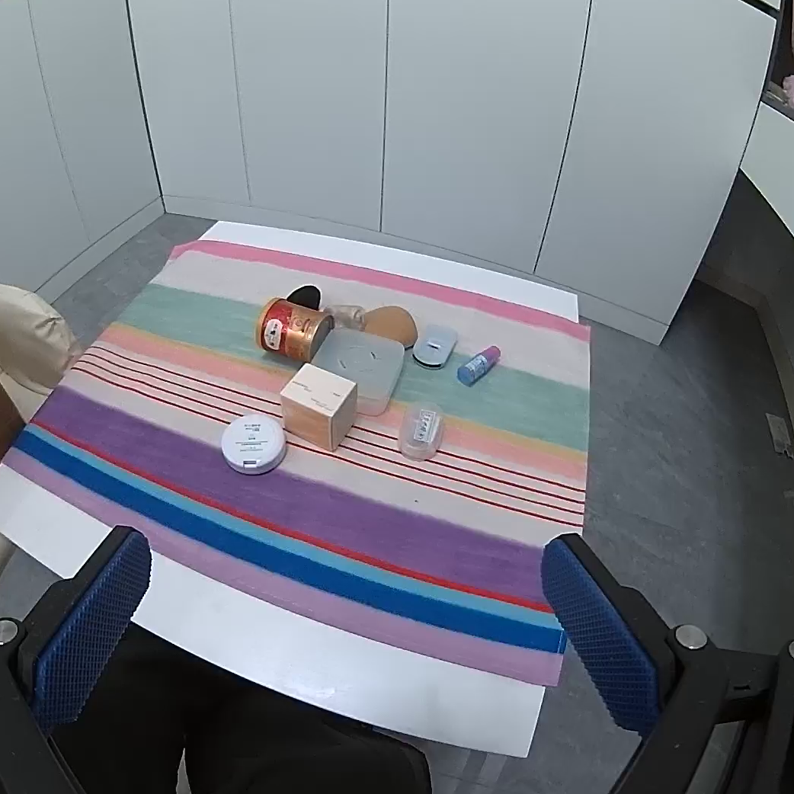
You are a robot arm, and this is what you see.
If the arm carries something sideways from the white round compact located at (254, 445) to the blue tube located at (478, 365), which direction does it move across the picture, right or left?
Answer: right
Sorting the red-gold can located at (293, 328) and the blue tube located at (478, 365) by pixel x in descending order, which comes first, the red-gold can located at (293, 328) or the blue tube located at (478, 365)?
Answer: the blue tube
